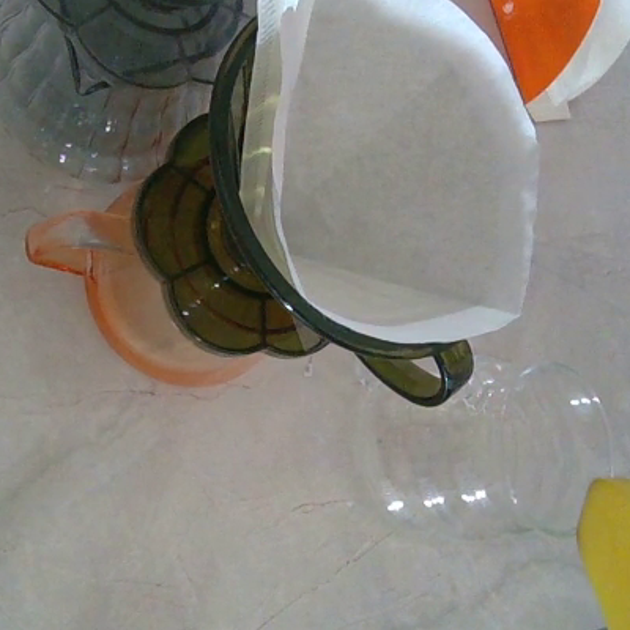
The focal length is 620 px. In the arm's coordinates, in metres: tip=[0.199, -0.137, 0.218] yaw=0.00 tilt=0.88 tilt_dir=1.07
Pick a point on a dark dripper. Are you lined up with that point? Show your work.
Dark dripper: pixel (243, 301)
Going straight down, the gripper lands at: (32, 481)
Gap right in the picture: about 0.051 m
Gap up in the picture: about 0.063 m
Picture right, in the arm's axes = (cos(yaw), sin(yaw)) = (cos(0.00), sin(0.00)) = (1.000, 0.000)
Picture up, in the arm's axes = (-sin(yaw), cos(yaw)) = (0.000, 1.000)
Move = gap right * picture right + gap up * picture up = 0.051 * (1.000, 0.000) + 0.063 * (0.000, 1.000) = (0.051, 0.063) m
New position = tip + move = (0.199, -0.137) + (0.051, 0.063) = (0.250, -0.074) m
Distance to move = sqrt(0.051^2 + 0.063^2) = 0.081 m
Lined up (within 0.02 m)? 0.081 >= 0.02, so no
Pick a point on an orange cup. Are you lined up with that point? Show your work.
Orange cup: pixel (120, 312)
Going straight down, the gripper lands at: (32, 481)
Gap right in the picture: about 0.030 m
Gap up in the picture: about 0.074 m
Picture right, in the arm's axes = (cos(yaw), sin(yaw)) = (cos(0.00), sin(0.00)) = (1.000, 0.000)
Picture up, in the arm's axes = (-sin(yaw), cos(yaw)) = (0.000, 1.000)
Move = gap right * picture right + gap up * picture up = 0.030 * (1.000, 0.000) + 0.074 * (0.000, 1.000) = (0.030, 0.074) m
New position = tip + move = (0.199, -0.137) + (0.030, 0.074) = (0.229, -0.063) m
Distance to move = sqrt(0.030^2 + 0.074^2) = 0.080 m
Lined up (within 0.02 m)? 0.080 >= 0.02, so no
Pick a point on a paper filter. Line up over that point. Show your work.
Paper filter: pixel (400, 169)
Going straight down, the gripper lands at: (32, 481)
Gap right in the picture: about 0.081 m
Gap up in the picture: about 0.099 m
Picture right, in the arm's axes = (cos(yaw), sin(yaw)) = (cos(0.00), sin(0.00)) = (1.000, 0.000)
Picture up, in the arm's axes = (-sin(yaw), cos(yaw)) = (0.000, 1.000)
Move = gap right * picture right + gap up * picture up = 0.081 * (1.000, 0.000) + 0.099 * (0.000, 1.000) = (0.081, 0.099) m
New position = tip + move = (0.199, -0.137) + (0.081, 0.099) = (0.280, -0.038) m
Distance to move = sqrt(0.081^2 + 0.099^2) = 0.128 m
Lined up before moving (within 0.02 m)? 0.128 >= 0.02, so no
